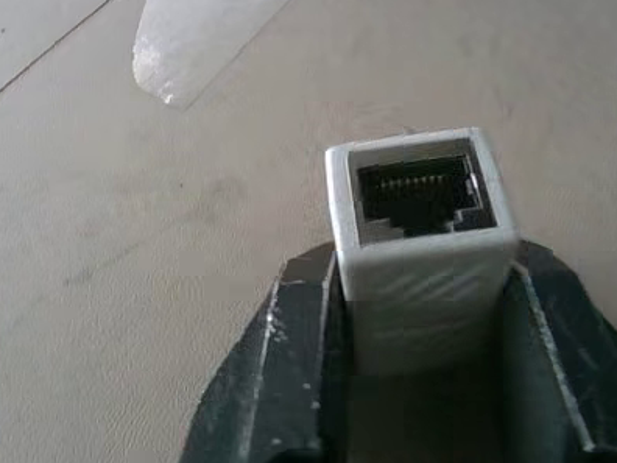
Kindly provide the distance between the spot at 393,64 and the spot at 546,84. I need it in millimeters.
approx. 33 millimetres
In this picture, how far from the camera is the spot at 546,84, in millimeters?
approx. 127 millimetres
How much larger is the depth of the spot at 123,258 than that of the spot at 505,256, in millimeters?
approx. 41 millimetres
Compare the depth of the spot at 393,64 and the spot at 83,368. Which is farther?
the spot at 393,64
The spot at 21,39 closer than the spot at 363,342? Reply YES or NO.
NO
